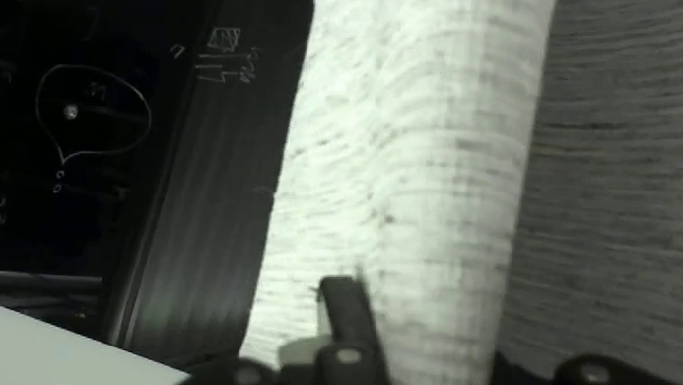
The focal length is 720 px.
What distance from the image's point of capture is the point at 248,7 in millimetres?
1688

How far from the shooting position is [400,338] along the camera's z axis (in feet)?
0.44

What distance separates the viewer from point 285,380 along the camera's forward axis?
12.5 cm

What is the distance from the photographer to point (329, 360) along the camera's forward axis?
0.13 metres

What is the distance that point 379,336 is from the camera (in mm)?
139

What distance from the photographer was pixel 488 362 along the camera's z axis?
12.6 centimetres

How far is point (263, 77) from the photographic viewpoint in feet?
5.43

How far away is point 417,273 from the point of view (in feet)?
0.45
